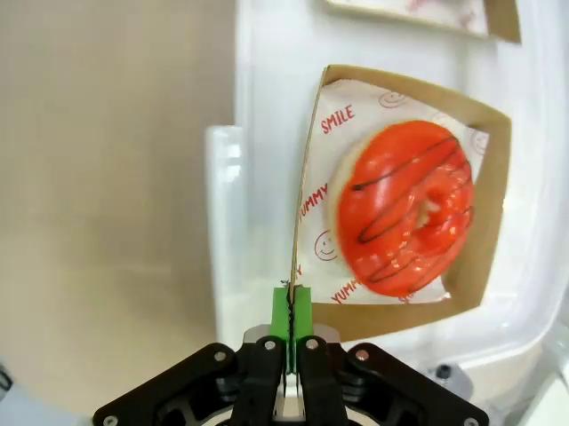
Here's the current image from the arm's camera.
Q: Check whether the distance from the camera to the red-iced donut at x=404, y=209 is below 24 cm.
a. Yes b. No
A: a
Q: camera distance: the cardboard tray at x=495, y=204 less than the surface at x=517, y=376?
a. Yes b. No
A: a
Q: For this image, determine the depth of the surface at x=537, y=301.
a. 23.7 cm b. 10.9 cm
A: a
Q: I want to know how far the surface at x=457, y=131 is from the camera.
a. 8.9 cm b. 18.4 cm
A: b
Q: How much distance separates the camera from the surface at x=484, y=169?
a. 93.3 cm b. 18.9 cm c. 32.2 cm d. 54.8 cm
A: b
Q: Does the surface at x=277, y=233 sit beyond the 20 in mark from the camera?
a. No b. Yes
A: a
